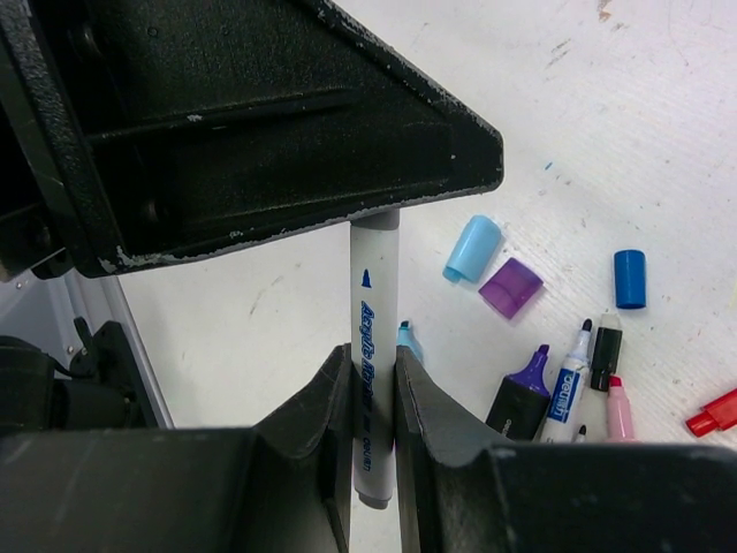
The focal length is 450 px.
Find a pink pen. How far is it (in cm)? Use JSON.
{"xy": [620, 409], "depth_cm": 22.9}
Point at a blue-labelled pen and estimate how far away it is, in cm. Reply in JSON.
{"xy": [564, 393], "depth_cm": 24.0}
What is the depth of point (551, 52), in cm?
32.1
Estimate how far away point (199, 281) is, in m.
0.417
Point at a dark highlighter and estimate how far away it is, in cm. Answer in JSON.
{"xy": [521, 398], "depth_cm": 24.7}
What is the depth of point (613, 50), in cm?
30.0
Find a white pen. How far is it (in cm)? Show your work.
Location: (373, 288)
Edges: (350, 358), (395, 359)
Apparent size = √((395 - 350)² + (359 - 358)²) = 45 px
Actual size ≈ 1.2 cm
Depth = focal length × actual size / apparent size = 450 × 1.2 / 45 = 12.0 cm
